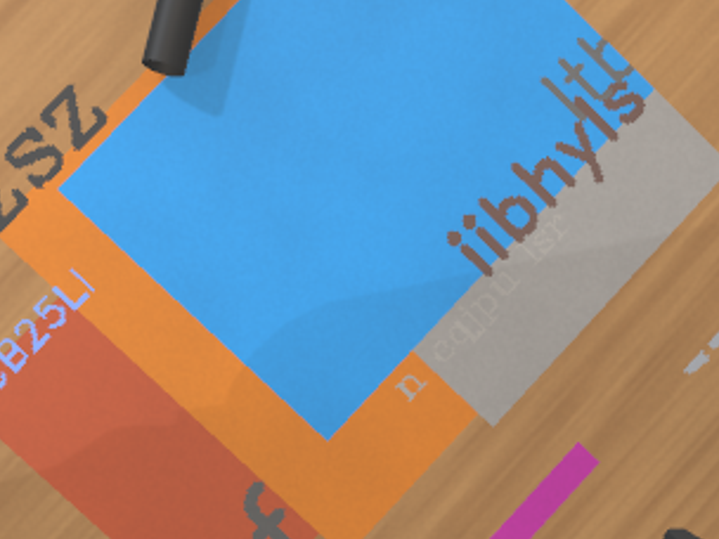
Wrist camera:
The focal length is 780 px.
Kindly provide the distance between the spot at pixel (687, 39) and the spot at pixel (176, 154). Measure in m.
approx. 0.080 meters
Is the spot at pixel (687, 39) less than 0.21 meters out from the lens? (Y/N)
Y
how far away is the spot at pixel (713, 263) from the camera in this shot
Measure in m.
approx. 0.126 meters
